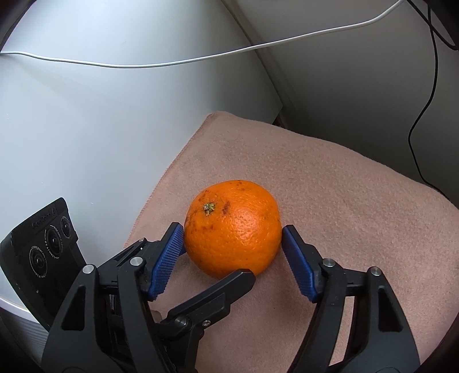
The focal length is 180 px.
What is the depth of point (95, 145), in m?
0.151
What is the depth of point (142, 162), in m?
0.204
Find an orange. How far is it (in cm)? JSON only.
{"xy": [233, 229], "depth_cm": 10.1}
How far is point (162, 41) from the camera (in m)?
0.150
